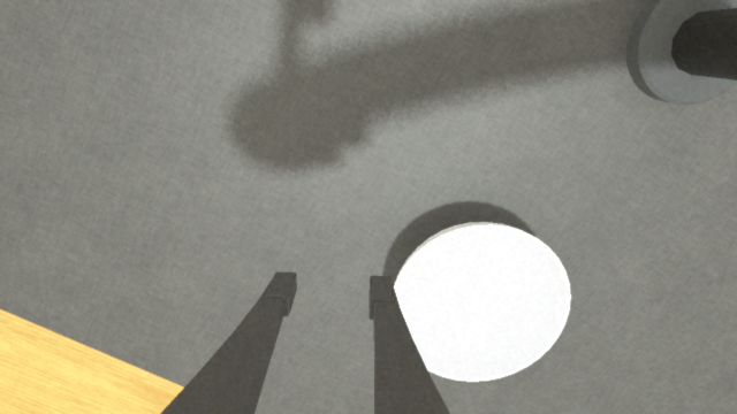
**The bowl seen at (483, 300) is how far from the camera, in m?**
0.427

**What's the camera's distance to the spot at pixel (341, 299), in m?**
0.431

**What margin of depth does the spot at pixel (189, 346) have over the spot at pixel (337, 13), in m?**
0.100

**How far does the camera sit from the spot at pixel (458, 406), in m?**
0.473

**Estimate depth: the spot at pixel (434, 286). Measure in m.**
0.422

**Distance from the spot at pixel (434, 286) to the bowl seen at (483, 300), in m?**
0.048

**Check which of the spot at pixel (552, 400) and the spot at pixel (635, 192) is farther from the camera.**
spot at pixel (552, 400)

